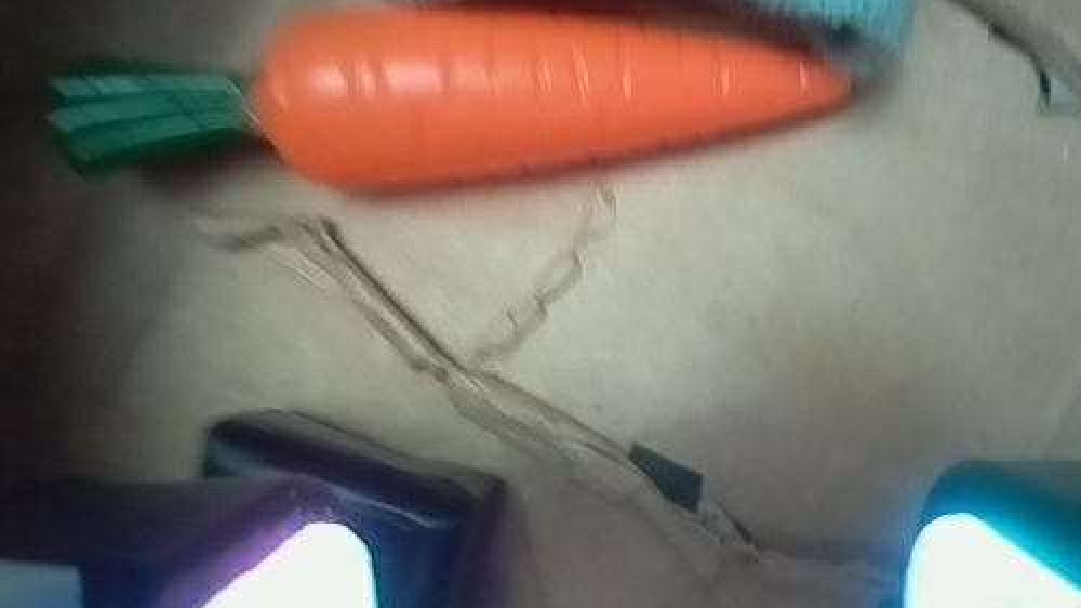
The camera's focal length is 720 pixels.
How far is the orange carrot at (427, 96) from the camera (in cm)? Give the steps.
Actual span ≈ 12.6 cm
Edge pixels: (63, 106), (845, 86)
Span in the image = √((845 - 63)² + (106 - 86)²) = 782 px
Depth = focal length × actual span / span in the image = 720 × 12.6 / 782 = 11.6 cm
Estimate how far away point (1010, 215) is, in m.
0.125
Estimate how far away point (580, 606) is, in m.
0.122
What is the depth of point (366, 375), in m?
0.127
